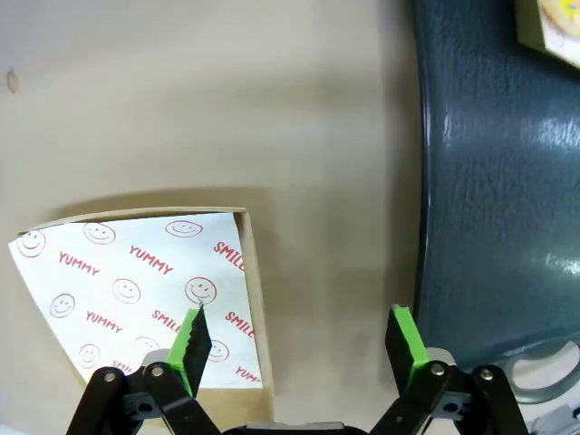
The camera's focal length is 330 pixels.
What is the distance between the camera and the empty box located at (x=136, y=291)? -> 17.0 cm
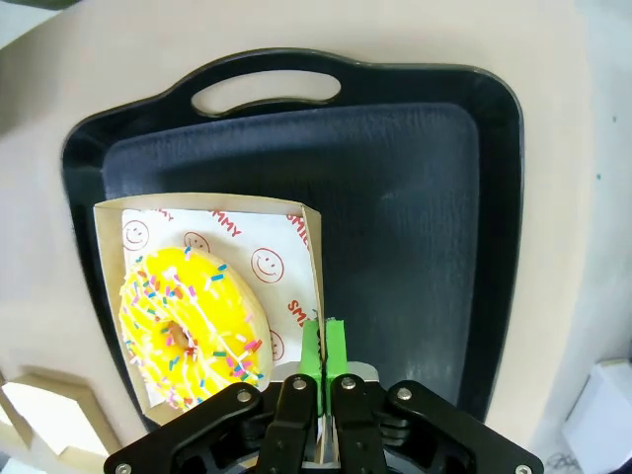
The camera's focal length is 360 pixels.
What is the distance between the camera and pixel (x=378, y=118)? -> 19.7 cm
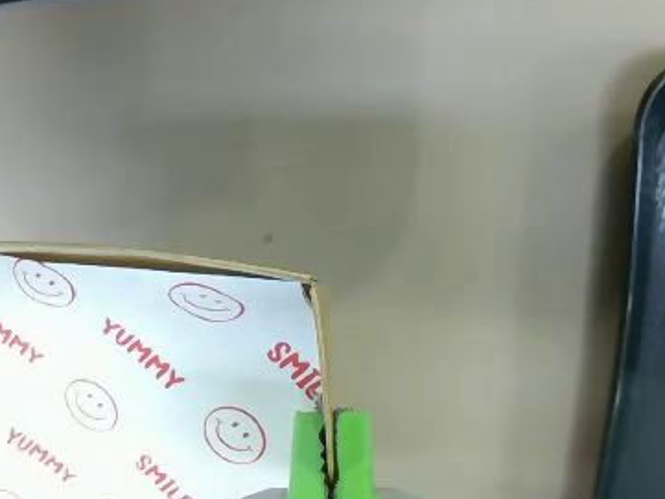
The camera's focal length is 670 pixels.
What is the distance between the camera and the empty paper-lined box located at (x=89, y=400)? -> 15.3 cm
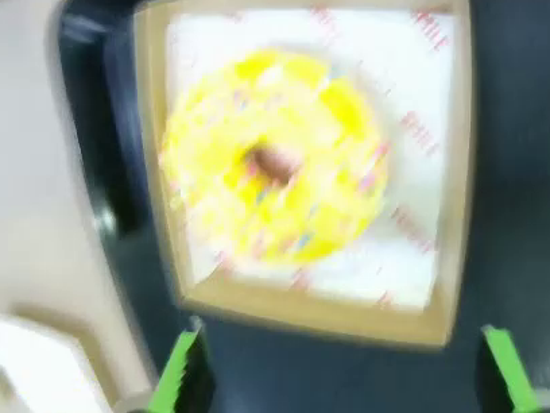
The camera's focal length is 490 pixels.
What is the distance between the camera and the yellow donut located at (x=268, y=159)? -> 19.0 cm
